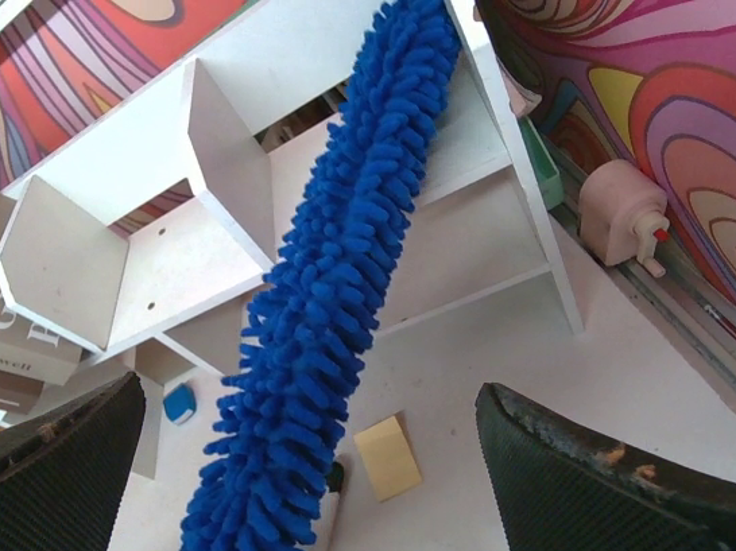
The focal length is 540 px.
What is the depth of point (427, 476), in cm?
52.6
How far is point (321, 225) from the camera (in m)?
0.31
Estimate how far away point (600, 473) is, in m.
0.09
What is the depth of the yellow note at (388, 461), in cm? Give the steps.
Real size ≈ 7.5 cm
Endpoints: (373, 426), (401, 491)
Apparent size = √((401 - 373)² + (491 - 426)²) = 71 px
Distance from the camera = focal length × real size / apparent size = 540 × 7.5 / 71 = 57.0 cm
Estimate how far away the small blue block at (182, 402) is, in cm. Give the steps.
Real size ≈ 4.8 cm
Endpoints: (168, 417), (192, 392)
Apparent size = √((192 - 168)² + (417 - 392)²) = 35 px
Distance from the camera = focal length × real size / apparent size = 540 × 4.8 / 35 = 74.1 cm
